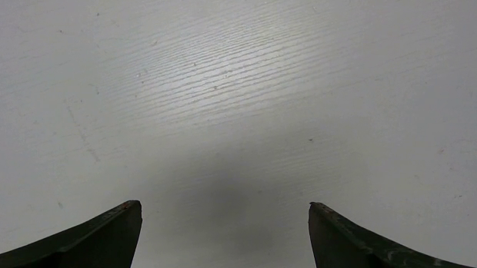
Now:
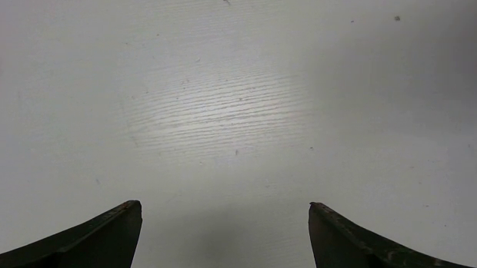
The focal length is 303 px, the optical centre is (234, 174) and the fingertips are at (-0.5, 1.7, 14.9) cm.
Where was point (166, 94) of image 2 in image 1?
[123, 93]
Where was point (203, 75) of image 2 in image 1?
[164, 62]
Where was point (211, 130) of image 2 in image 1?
[182, 129]
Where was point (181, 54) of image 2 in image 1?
[132, 36]
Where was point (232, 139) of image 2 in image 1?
[212, 137]
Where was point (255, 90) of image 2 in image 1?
[233, 74]
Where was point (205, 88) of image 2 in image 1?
[169, 79]
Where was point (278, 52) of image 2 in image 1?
[258, 18]
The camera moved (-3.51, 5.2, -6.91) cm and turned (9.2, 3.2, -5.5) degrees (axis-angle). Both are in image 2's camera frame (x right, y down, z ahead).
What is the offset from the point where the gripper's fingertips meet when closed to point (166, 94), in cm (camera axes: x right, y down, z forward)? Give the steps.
Same point in image 1: (123, 93)
Lens distortion: small
With the camera's turn undone = (123, 93) rotated by (-9.2, -3.2, 5.5) degrees = (113, 131)
Disparity in x = 113 - 166 = -53 px
Pixels from centre = 113 - 234 = -121 px
Depth = (focal length * move right - pixels from centre * move ahead) / disparity = (303 * (-3.51) - (-121) * (-6.91)) / (-53) = (-1063.53 - 836.11) / (-53) = -1899.64 / (-53) = 35.8 cm
Right of the camera = (x - centre x) * depth / focal length = (166 - 234) * 35.8 / 303 = -8.0 cm
Down from the camera = (y - centre y) * depth / focal length = (94 - 174) * 35.8 / 303 = -9.5 cm
Offset = (right, down, depth) - fingertips = (-8.0, -9.5, 35.8) - (-0.5, 1.7, 14.9) = (-7.5, -11.2, 20.9) cm
Between the fingers? no
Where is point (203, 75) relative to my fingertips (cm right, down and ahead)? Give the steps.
Same point in image 1: (164, 62)
Lens distortion: small
With the camera's turn undone = (164, 62) rotated by (-9.2, -3.2, 5.5) degrees = (158, 107)
Disparity in x = 158 - 203 = -45 px
Pixels from centre = 158 - 234 = -76 px
Depth = (focal length * move right - pixels from centre * move ahead) / disparity = (303 * (-3.51) - (-76) * (-6.91)) / (-45) = (-1063.53 - 525.16) / (-45) = -1588.69 / (-45) = 35.3 cm
Right of the camera = (x - centre x) * depth / focal length = (203 - 234) * 35.3 / 303 = -3.6 cm
Down from the camera = (y - centre y) * depth / focal length = (75 - 174) * 35.3 / 303 = -11.5 cm
Offset = (right, down, depth) - fingertips = (-3.6, -11.5, 35.3) - (-0.5, 1.7, 14.9) = (-3.1, -13.2, 20.4) cm
Between the fingers? no
